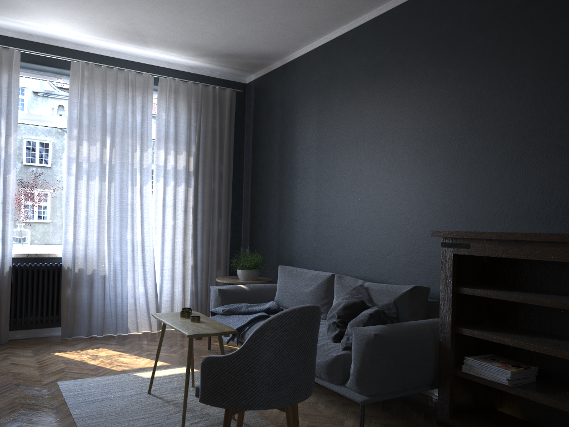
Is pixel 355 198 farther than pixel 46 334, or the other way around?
pixel 46 334

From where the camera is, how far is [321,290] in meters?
4.08

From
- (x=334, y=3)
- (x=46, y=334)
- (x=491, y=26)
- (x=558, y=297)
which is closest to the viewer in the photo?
(x=558, y=297)

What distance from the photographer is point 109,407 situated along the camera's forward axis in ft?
10.1

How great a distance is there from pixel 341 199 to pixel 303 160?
76cm

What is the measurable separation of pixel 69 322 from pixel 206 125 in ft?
8.42

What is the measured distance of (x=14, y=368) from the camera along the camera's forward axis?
151 inches

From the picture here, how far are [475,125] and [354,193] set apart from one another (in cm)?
129

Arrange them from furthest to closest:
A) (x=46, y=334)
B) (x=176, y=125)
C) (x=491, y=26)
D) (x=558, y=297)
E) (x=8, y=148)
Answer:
(x=176, y=125) > (x=46, y=334) > (x=8, y=148) > (x=491, y=26) > (x=558, y=297)

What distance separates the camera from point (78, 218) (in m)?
4.93

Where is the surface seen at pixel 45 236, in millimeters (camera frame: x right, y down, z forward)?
(-2502, 153, 5166)

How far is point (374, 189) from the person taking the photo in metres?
4.07

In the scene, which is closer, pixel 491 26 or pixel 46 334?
pixel 491 26

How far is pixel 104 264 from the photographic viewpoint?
5054 millimetres

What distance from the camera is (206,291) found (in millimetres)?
5645

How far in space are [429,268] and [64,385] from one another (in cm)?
272

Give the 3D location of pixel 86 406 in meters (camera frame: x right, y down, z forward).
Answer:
(-1.24, 1.16, 3.09)

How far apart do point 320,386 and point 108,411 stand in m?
1.48

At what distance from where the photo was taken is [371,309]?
121 inches

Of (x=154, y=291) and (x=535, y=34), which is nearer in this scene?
(x=535, y=34)

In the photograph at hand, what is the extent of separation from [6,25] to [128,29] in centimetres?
114

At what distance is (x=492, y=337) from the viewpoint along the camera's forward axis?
265cm

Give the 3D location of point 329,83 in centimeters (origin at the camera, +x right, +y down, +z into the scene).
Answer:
(42, -130, 466)
